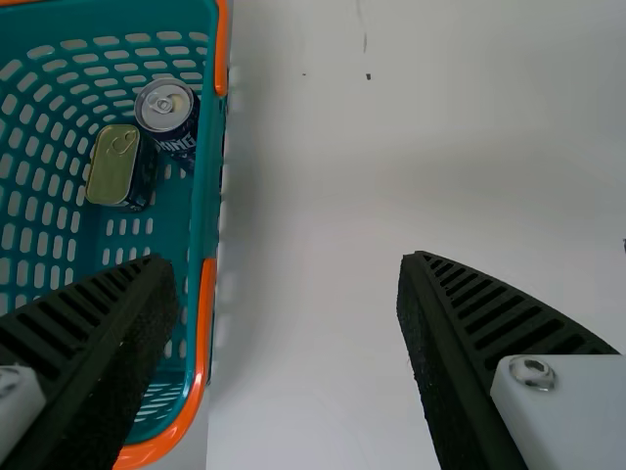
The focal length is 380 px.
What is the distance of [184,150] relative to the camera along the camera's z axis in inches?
13.99

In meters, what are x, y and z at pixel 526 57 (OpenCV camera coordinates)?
(0.186, -0.149, 0.328)

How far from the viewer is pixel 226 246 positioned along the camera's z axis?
1.028 ft

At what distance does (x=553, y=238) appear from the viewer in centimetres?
29.0

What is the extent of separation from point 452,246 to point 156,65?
0.358m

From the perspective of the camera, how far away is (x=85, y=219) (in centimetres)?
46.2

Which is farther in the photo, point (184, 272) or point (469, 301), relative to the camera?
point (184, 272)

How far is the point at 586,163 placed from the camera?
0.302 m

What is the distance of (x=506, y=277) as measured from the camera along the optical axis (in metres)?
0.287

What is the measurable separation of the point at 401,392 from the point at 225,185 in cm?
21.4

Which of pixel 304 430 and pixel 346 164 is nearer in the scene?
pixel 304 430

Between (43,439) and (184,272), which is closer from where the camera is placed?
(43,439)

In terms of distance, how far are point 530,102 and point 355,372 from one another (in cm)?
26.4

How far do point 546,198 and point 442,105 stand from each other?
11.3cm

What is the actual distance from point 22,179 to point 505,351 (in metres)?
0.470

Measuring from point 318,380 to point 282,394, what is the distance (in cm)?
2.9

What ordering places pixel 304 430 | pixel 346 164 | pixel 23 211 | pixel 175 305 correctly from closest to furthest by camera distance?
pixel 175 305 → pixel 304 430 → pixel 346 164 → pixel 23 211

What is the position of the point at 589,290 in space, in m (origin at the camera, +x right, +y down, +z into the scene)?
(0.204, 0.045, 0.279)

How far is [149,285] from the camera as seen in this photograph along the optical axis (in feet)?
0.325

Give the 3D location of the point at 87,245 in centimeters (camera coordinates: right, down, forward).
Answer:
(-27.5, 2.0, 46.2)

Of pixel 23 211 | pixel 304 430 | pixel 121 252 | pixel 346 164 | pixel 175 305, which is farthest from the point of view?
pixel 121 252

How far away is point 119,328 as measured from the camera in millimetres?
84

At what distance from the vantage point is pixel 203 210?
0.833ft
